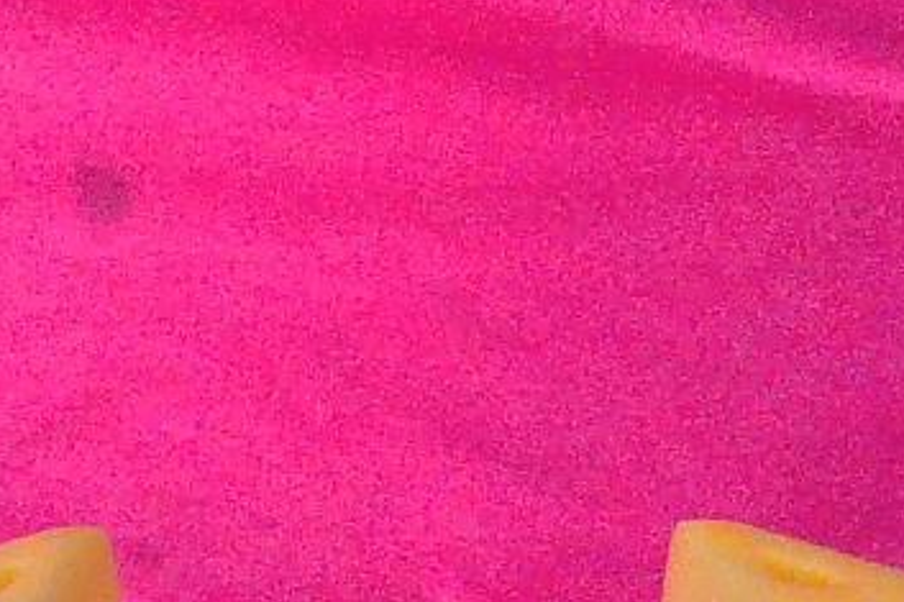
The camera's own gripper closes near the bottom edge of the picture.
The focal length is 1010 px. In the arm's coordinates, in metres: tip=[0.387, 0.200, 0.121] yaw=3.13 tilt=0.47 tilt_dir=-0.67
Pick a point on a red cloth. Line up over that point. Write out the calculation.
Red cloth: at (380, 98)
Where the gripper would land: (596, 288)
Error right in the picture ~ -0.043 m
Error up in the picture ~ 0.035 m
Picture right, in the arm's axes = (cos(yaw), sin(yaw)) = (cos(3.13), sin(3.13)) = (-1.000, 0.012)
Picture up, in the arm's axes = (-sin(yaw), cos(yaw)) = (-0.012, -1.000)
Move = error right * picture right + error up * picture up = -0.043 * (-1.000, 0.012) + 0.035 * (-0.012, -1.000) = (0.043, -0.036) m
Target = tip + move = (0.387, 0.200) + (0.043, -0.036) = (0.430, 0.164) m
Length of the move = sqrt(0.043**2 + (-0.036)**2) = 0.056 m
Lined up to begin with (within 0.02 m)? 0.056 >= 0.02, so no
